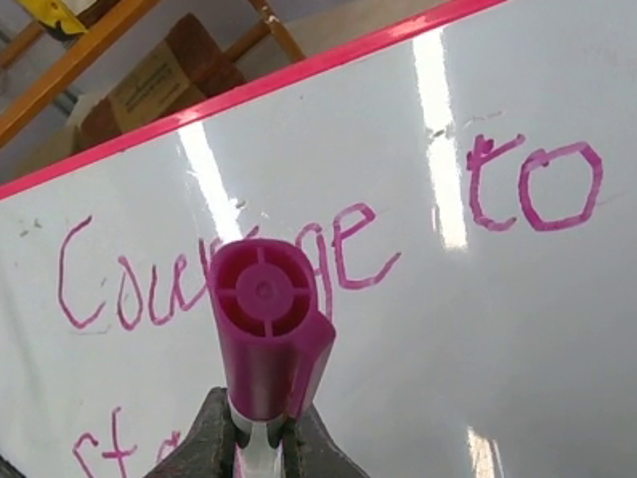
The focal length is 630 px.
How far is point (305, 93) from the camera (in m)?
0.204
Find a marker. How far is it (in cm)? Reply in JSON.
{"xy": [276, 339], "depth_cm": 7.5}
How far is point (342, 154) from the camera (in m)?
0.199
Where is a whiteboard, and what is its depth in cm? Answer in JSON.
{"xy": [533, 183], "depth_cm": 17.0}
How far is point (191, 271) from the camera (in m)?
0.235
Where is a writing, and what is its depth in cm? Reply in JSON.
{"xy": [483, 151], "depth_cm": 17.7}
